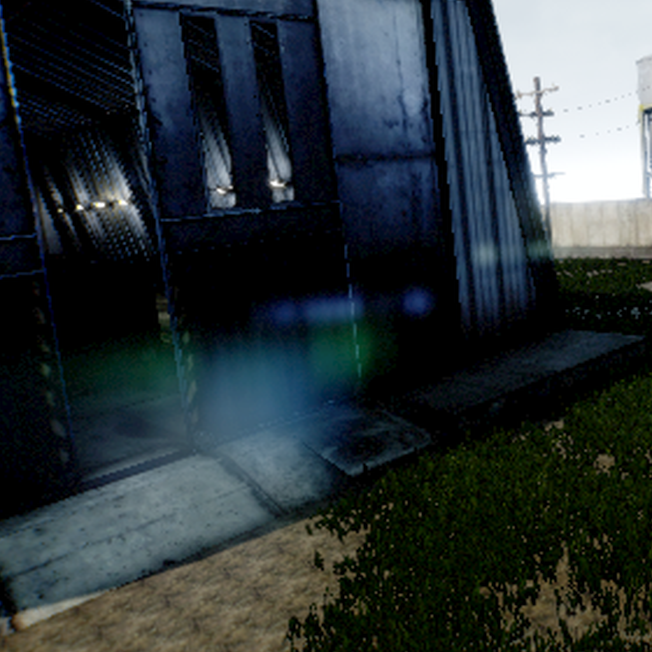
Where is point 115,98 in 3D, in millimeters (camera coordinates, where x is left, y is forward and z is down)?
(11101, 42313, -12462)

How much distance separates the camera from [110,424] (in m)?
20.5

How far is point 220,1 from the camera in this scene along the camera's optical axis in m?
16.7

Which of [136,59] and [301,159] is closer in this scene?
[136,59]

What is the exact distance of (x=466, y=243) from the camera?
21690 mm

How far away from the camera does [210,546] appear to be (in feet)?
46.4

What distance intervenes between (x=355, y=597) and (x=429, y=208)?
40.0 feet

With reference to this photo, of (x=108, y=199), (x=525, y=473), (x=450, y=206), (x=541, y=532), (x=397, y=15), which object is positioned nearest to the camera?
(x=541, y=532)

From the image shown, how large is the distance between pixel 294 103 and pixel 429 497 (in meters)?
9.76

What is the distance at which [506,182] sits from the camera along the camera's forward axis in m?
22.5

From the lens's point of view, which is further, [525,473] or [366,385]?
[366,385]

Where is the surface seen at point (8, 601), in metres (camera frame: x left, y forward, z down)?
(4.78, 12.99, 4.23)

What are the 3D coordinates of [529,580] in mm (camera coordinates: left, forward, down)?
(-3083, 11054, 3792)

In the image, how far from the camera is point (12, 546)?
14136 mm

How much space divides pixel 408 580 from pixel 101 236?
161ft

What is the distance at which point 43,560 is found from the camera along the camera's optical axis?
13.8m

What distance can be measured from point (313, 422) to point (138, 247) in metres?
36.1

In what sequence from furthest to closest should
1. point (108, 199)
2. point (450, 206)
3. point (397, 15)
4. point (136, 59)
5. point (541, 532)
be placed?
point (108, 199)
point (450, 206)
point (397, 15)
point (136, 59)
point (541, 532)

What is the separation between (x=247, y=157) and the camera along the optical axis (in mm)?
17376

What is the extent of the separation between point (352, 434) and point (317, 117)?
7687 millimetres

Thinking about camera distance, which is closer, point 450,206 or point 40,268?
point 40,268

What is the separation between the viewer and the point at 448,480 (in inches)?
565

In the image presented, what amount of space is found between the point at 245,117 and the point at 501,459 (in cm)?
948
